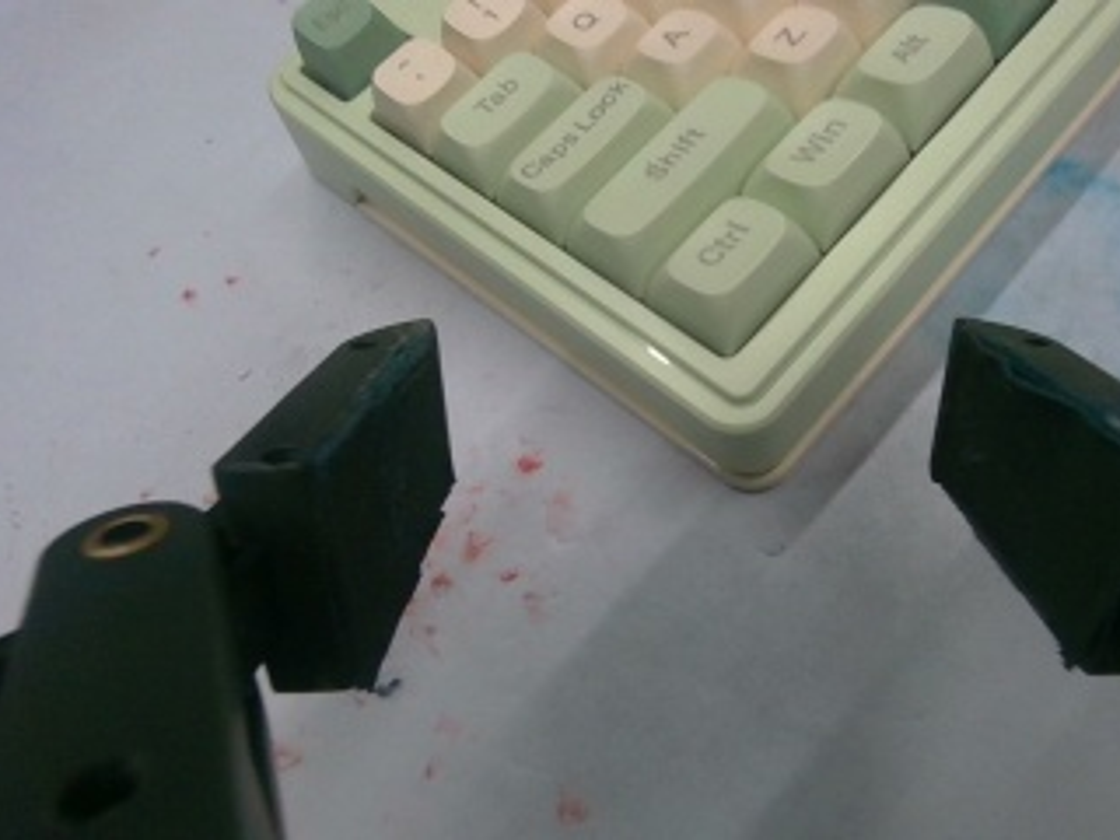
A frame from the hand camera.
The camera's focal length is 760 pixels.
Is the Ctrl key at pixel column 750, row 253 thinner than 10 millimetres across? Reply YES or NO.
NO.
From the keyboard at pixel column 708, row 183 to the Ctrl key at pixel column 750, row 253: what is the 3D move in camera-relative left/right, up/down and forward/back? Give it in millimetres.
Right 6 millimetres, then down 13 millimetres, then back 9 millimetres.
